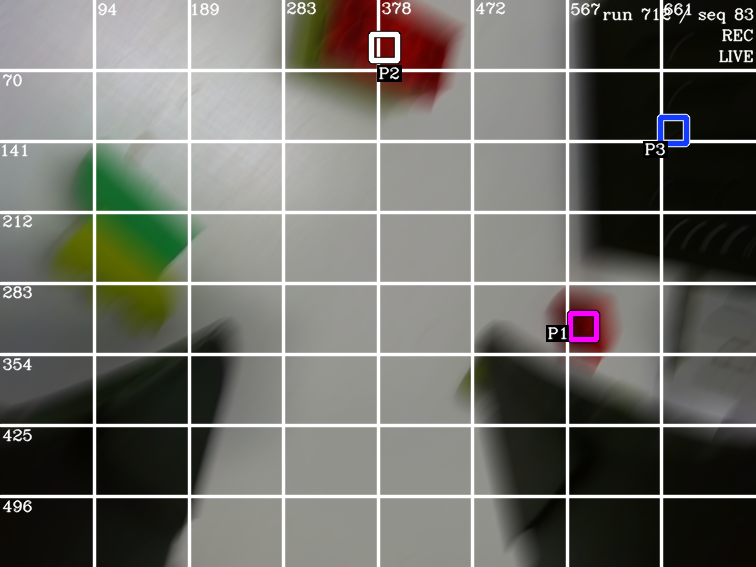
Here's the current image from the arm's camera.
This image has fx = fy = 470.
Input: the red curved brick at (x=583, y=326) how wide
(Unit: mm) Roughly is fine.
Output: roughly 38 millimeters
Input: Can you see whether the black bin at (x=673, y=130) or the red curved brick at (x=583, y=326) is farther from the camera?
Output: the red curved brick
